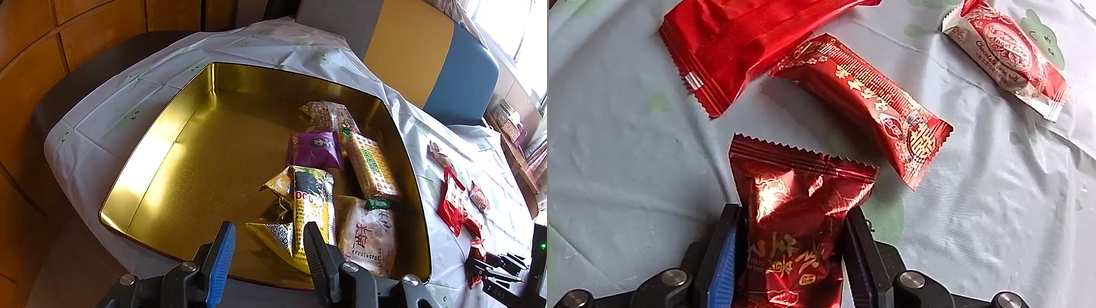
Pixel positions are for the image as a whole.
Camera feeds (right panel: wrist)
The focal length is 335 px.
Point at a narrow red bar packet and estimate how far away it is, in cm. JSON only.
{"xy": [870, 107], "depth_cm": 13.1}
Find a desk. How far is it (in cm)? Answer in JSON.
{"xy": [588, 162], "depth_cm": 12.7}
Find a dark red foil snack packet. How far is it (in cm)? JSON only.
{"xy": [794, 238], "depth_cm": 10.0}
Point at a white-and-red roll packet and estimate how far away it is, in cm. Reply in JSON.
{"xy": [1008, 55], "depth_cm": 15.7}
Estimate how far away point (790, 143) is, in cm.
13.8
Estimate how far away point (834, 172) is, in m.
0.11
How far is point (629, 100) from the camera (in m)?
0.14
